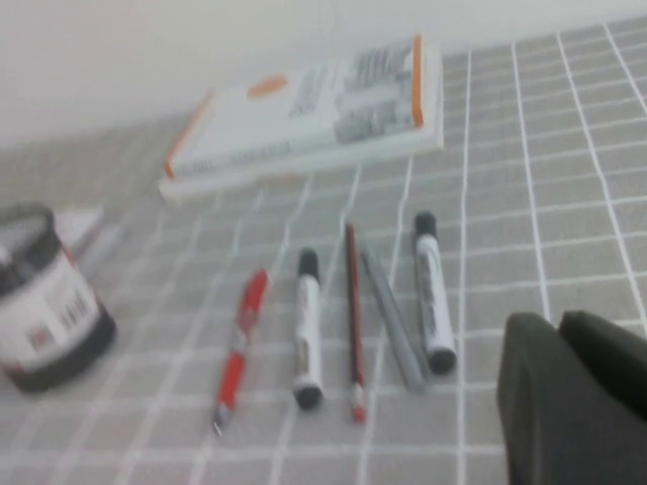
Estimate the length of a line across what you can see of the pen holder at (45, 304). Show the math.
Physical size ≈ 10.6 cm
Edges: (57, 232), (57, 382)
Size in pixels = 382 - 232 = 150 px
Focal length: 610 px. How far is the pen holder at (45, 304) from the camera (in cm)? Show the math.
Distance = focal length × physical size / size in pixels = 610 × 10.6 / 150 = 43.1 cm
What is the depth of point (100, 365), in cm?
44.3
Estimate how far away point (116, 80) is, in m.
0.858
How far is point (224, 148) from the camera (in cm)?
60.8
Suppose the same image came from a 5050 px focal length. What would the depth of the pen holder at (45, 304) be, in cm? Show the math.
Distance = focal length × physical size / size in pixels = 5050 × 10.6 / 150 = 356.9 cm
